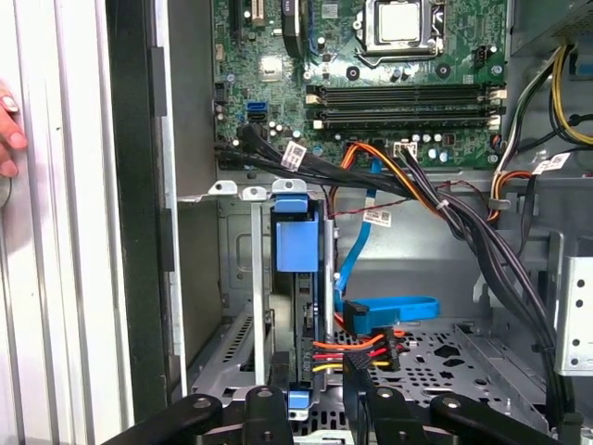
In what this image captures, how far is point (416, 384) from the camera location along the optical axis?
0.256m

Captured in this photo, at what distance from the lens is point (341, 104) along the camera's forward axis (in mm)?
309

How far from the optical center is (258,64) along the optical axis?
317 mm

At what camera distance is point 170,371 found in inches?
7.52

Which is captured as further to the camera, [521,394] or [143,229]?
[521,394]

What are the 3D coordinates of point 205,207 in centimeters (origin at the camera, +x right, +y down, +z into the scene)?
(-7.5, -1.7, 30.9)

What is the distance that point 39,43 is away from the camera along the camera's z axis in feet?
1.145

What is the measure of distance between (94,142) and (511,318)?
413 millimetres

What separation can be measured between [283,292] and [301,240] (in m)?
0.031

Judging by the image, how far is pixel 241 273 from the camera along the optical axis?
0.354m

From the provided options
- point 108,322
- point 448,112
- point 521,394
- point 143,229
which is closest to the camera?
point 143,229

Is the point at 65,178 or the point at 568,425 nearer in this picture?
the point at 568,425

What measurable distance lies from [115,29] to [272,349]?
0.582ft

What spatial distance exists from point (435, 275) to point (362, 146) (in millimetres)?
148

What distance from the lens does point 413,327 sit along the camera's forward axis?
0.347m

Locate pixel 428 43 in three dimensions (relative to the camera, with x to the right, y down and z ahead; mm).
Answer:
(111, -154, 303)

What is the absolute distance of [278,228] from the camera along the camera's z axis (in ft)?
0.619

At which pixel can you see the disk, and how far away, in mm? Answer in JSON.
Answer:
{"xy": [298, 278], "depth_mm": 197}
